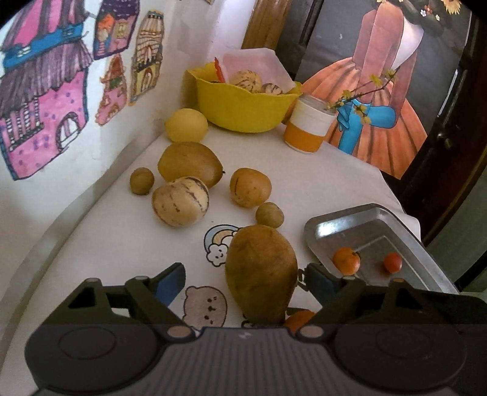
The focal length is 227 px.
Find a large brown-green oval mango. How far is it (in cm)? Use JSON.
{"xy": [261, 275], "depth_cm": 13.3}
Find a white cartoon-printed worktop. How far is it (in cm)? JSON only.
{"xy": [121, 243], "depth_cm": 16.8}
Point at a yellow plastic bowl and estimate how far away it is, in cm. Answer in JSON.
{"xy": [243, 106], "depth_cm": 32.9}
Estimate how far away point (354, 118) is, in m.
0.685
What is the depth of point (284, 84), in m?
0.388
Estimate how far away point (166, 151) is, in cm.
21.3
